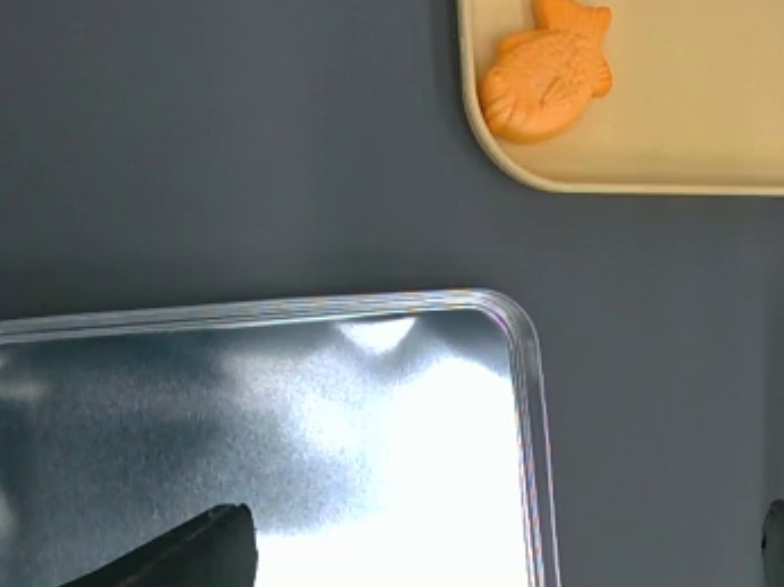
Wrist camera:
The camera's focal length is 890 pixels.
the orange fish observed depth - 29.3 centimeters.
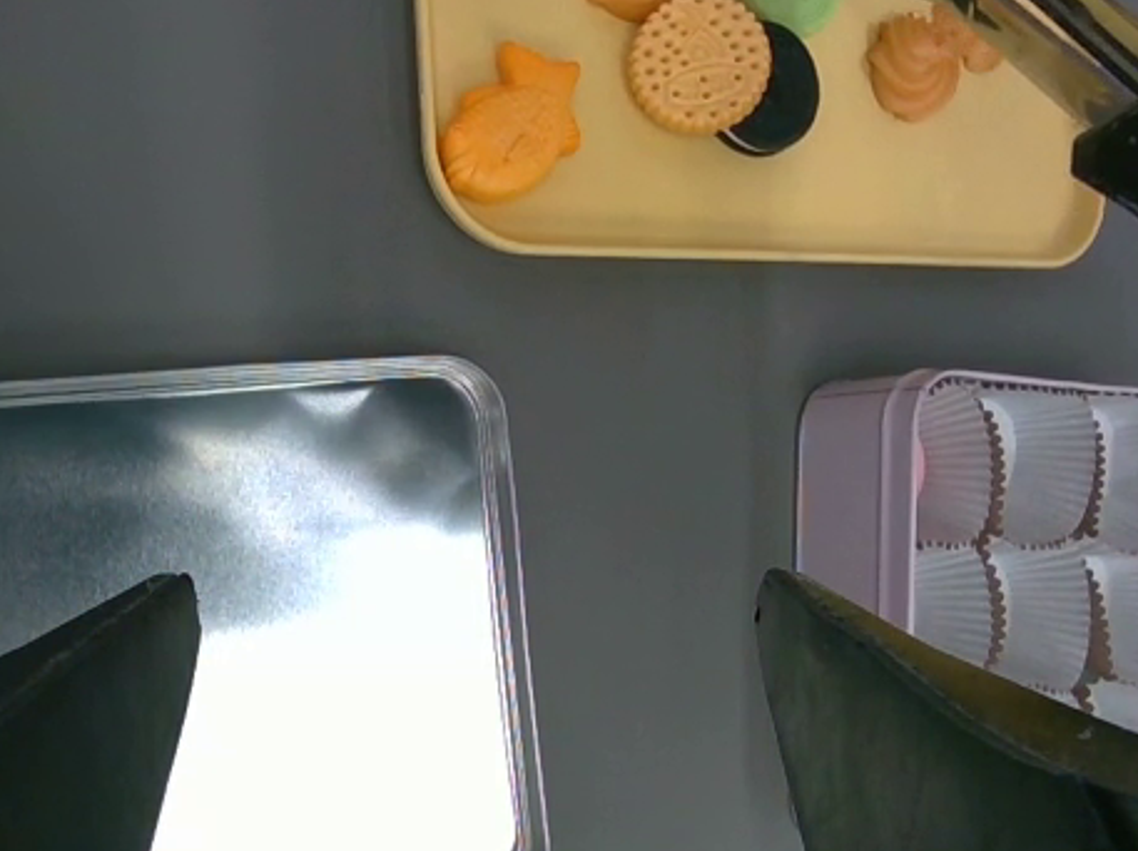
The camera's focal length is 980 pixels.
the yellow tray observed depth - 40.2 centimeters.
